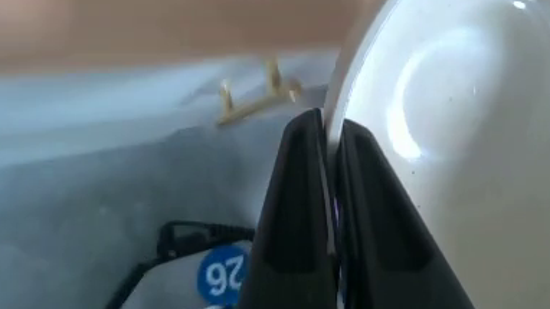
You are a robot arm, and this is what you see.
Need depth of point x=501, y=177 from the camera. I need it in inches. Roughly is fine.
Approx. 7 inches.
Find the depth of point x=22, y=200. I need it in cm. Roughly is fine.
Approx. 79 centimeters.
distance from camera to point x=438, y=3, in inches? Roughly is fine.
Approx. 6 inches.
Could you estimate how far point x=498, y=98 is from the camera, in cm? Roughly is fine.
Approx. 17 centimeters.
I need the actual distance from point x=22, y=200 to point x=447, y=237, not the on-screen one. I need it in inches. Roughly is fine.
Approx. 31 inches.
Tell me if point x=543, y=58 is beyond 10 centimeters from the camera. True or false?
True.
